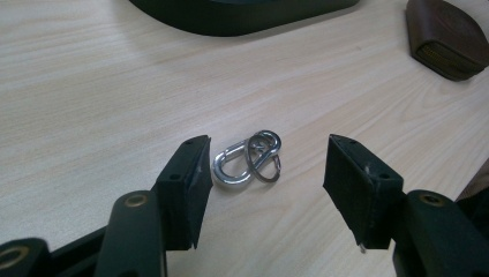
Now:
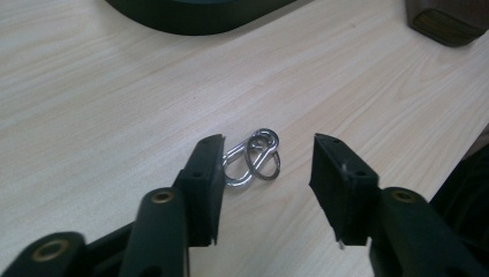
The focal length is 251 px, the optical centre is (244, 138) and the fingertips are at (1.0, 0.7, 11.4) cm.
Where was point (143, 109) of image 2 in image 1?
[143, 95]
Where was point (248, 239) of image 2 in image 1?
[240, 244]
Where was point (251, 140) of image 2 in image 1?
[253, 140]
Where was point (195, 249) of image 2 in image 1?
[174, 254]
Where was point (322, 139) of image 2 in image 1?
[338, 140]
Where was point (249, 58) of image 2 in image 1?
[256, 63]
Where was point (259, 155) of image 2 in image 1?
[260, 156]
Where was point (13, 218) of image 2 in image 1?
out of view
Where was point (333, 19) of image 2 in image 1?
[341, 39]
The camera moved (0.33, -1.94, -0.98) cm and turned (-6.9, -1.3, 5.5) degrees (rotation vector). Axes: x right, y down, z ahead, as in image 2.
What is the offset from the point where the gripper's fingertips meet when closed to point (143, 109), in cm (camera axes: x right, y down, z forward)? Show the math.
Same point in image 1: (143, 95)
Lens distortion: small
Without the rotation = (143, 95) rotated by (6.9, 1.3, -5.5) degrees = (142, 74)
Parallax in y = 74 - 109 = -35 px
Pixels from centre = 74 - 138 = -64 px
Depth = (focal length * move down - pixels from centre * move ahead) / parallax = (251 * (-1.94) - (-64) * (-0.98)) / (-35) = (-486.94 - 62.72) / (-35) = -549.66 / (-35) = 15.7 cm
Right of the camera = (x - centre x) * depth / focal length = (143 - 244) * 15.7 / 251 = -6.3 cm
Down from the camera = (y - centre y) * depth / focal length = (109 - 138) * 15.7 / 251 = -1.8 cm
From the fingertips = (right, down, depth) - fingertips = (-6.3, -1.8, 15.7) - (1.0, 0.7, 11.4) = (-7.3, -2.5, 4.3) cm
Between the fingers? no
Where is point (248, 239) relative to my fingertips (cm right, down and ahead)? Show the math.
Same point in image 1: (240, 244)
Lens distortion: small
Without the rotation = (240, 244) rotated by (6.9, 1.3, -5.5) degrees = (254, 210)
Parallax in y = 210 - 239 = -29 px
Pixels from centre = 210 - 138 = 72 px
Depth = (focal length * move down - pixels from centre * move ahead) / parallax = (251 * (-1.94) - 72 * (-0.98)) / (-29) = (-486.94 - (-70.56)) / (-29) = -416.38 / (-29) = 14.4 cm
Right of the camera = (x - centre x) * depth / focal length = (248 - 244) * 14.4 / 251 = 0.2 cm
Down from the camera = (y - centre y) * depth / focal length = (239 - 138) * 14.4 / 251 = 5.8 cm
From the fingertips = (right, down, depth) - fingertips = (0.2, 5.8, 14.4) - (1.0, 0.7, 11.4) = (-0.8, 5.1, 3.0) cm
Between the fingers? no
